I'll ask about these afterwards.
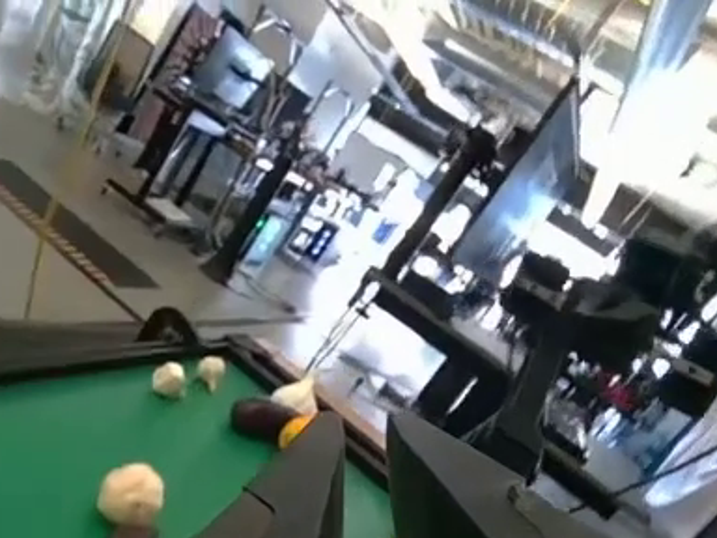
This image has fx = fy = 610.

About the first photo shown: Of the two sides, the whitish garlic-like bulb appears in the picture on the left.
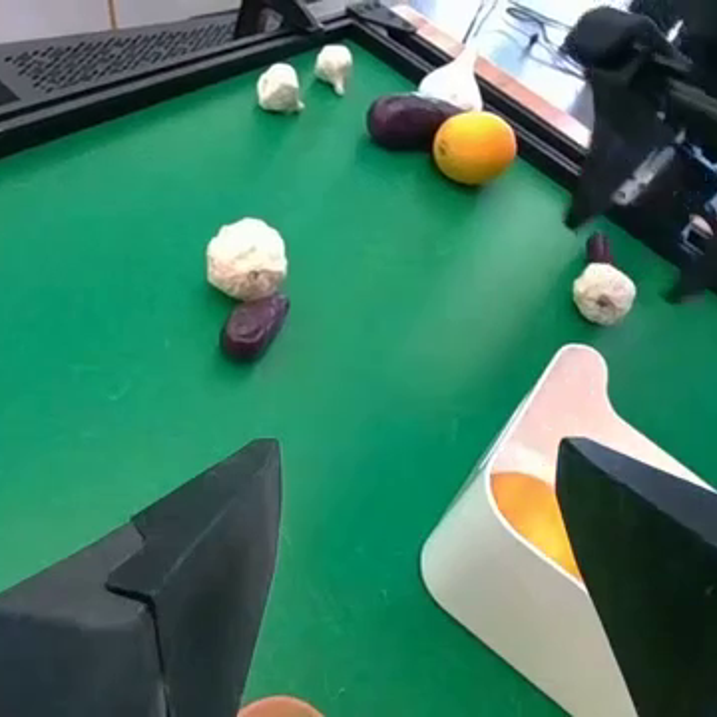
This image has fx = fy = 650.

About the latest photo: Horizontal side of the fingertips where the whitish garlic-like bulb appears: right
